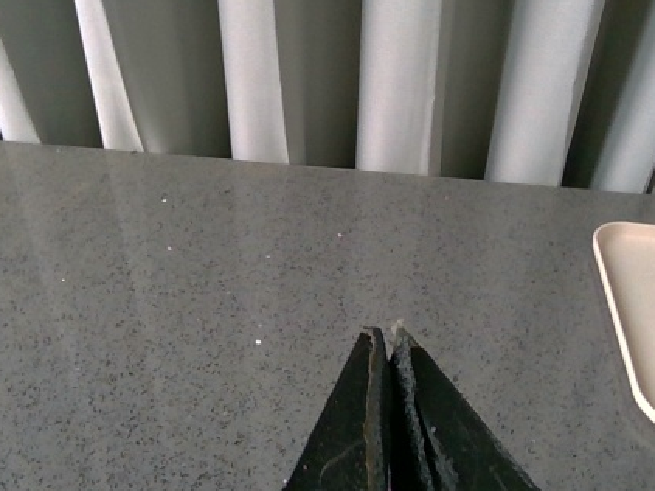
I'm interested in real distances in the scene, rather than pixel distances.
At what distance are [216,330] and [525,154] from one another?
34.6 cm

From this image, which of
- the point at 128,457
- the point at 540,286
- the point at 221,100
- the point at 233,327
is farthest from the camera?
the point at 221,100

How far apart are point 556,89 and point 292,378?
347 mm

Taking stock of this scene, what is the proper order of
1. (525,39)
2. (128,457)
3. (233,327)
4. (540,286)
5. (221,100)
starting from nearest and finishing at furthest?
(128,457) < (233,327) < (540,286) < (525,39) < (221,100)

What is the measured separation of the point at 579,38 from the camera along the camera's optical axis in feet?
1.657

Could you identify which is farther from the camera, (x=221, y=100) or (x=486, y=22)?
(x=221, y=100)

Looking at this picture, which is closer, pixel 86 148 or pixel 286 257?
pixel 286 257

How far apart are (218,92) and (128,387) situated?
0.344m

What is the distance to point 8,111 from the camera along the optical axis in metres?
0.637

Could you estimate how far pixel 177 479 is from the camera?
0.339 metres

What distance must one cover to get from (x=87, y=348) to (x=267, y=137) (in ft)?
0.932

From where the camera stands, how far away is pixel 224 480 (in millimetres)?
340

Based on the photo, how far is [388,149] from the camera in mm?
610

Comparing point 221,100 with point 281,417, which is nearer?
point 281,417

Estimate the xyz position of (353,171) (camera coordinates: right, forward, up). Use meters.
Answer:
(0.026, 0.630, 0.075)

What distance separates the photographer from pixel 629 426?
0.374 meters

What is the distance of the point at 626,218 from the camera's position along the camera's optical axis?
56.8 centimetres

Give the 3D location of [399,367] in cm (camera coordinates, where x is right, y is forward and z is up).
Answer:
(1.0, 8.9, -1.7)

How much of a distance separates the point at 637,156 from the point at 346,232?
0.288 meters

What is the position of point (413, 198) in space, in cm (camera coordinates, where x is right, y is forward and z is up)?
(8.2, 58.9, 4.5)

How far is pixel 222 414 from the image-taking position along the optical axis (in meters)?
0.375

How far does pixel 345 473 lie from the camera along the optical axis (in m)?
0.069

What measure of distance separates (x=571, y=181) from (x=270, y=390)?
0.422m
